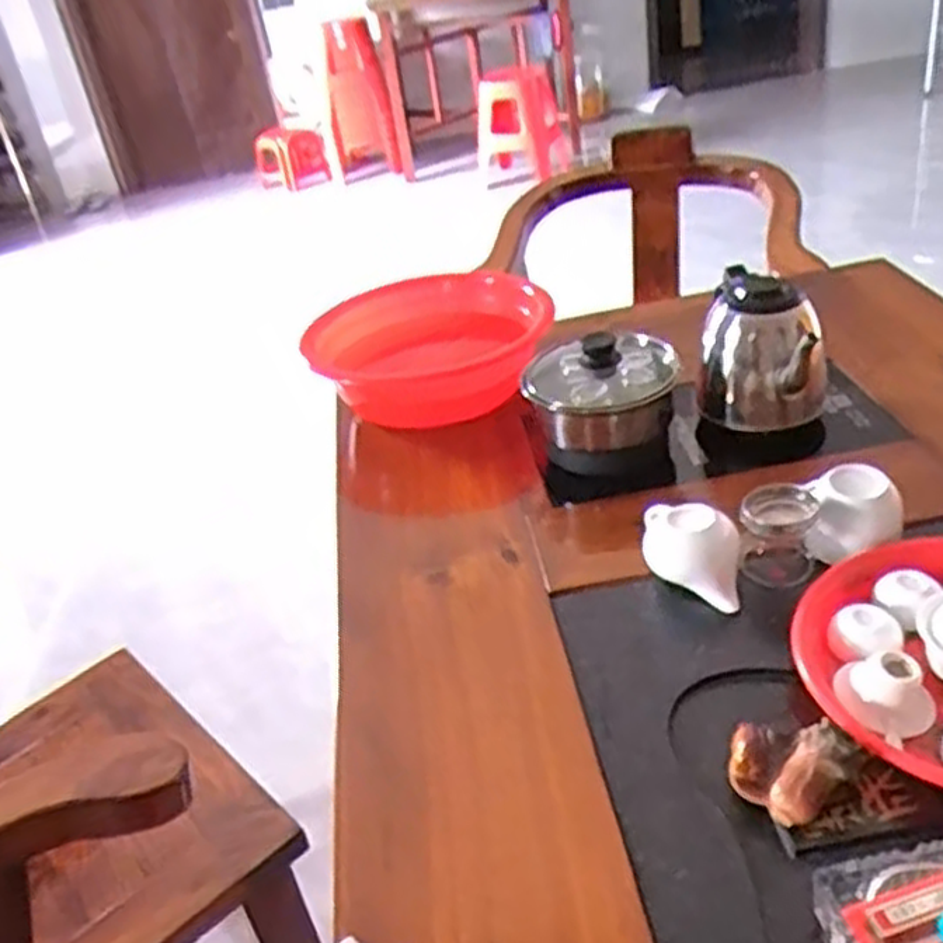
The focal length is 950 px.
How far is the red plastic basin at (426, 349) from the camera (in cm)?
123.2
